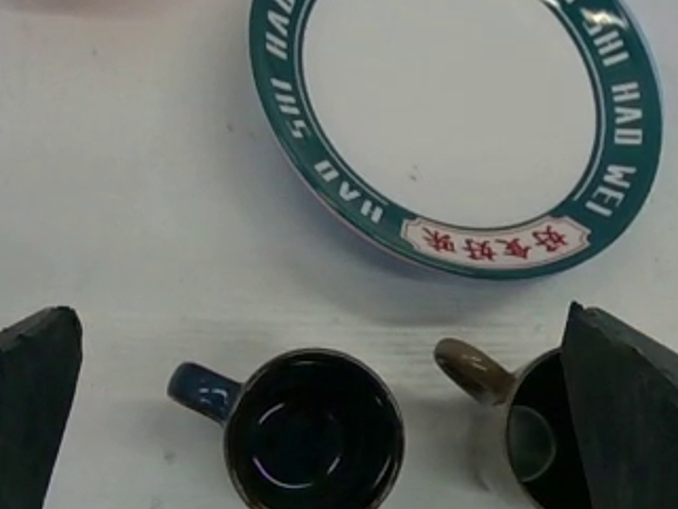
Which of point 643,32 or point 127,389 is the shorter distance from the camera? Tell me briefly. Checking point 643,32 against point 127,389, the one with less depth is point 127,389.
How much distance separates the camera from point 193,138 (m)? Tell me briefly. Point 193,138 has a depth from the camera of 0.394 meters.
Give me the range from the camera to point 537,231. [m] Tell me briefly. The depth of point 537,231 is 0.360 meters.
What's the distance from my viewpoint to point 256,296 (m)? Tell me briefly. Point 256,296 appears at a camera distance of 0.379 meters.
Work out how far point 127,389 is from point 193,138. [m] Tell me briefly. The distance from point 127,389 to point 193,138 is 0.121 meters.
Depth estimate for point 626,201, please. [m] Tell me briefly. Point 626,201 has a depth from the camera of 0.368 meters.
Find the distance between point 459,193 and the camera. [m] Tell me briefly. Point 459,193 lies at roughly 0.364 meters from the camera.
